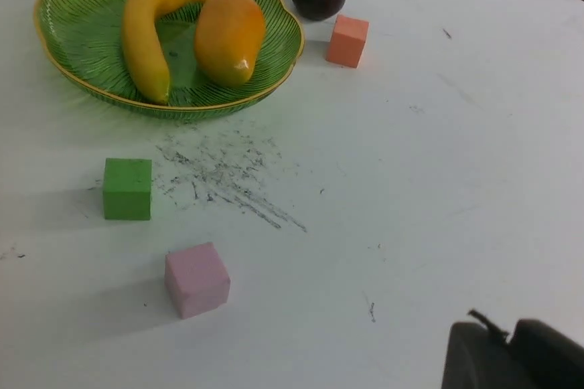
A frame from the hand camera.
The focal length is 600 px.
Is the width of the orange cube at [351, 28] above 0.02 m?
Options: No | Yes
Yes
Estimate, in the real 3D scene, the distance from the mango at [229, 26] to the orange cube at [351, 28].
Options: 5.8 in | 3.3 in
5.8 in
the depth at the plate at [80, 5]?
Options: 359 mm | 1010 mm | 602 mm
602 mm
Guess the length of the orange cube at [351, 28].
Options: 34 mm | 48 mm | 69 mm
48 mm
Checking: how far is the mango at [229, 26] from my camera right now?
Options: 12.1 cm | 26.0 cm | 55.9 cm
55.9 cm
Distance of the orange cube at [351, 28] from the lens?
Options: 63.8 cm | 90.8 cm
63.8 cm
